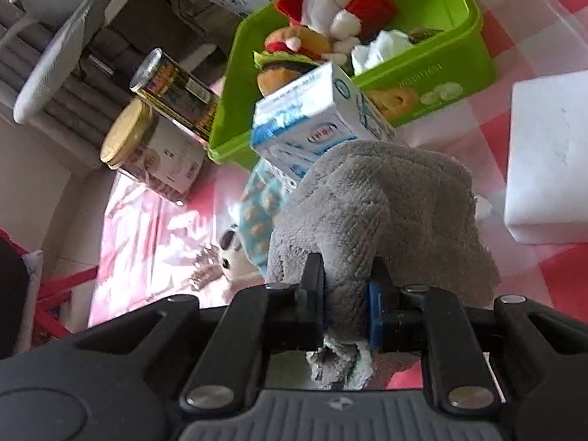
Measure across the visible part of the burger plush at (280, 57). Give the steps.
True size ≈ 6.4 cm
Edges: (258, 70), (321, 35)
Apparent size = √((321 - 258)² + (70 - 35)²) = 72 px
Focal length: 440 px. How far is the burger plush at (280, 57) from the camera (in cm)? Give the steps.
Distance from the camera = focal length · true size / apparent size = 440 · 6.4 / 72 = 39.1 cm
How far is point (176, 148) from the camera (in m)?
0.466
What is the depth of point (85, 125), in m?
1.558
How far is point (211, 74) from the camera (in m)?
1.427
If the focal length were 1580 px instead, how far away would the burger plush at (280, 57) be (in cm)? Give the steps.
Distance from the camera = focal length · true size / apparent size = 1580 · 6.4 / 72 = 140.4 cm
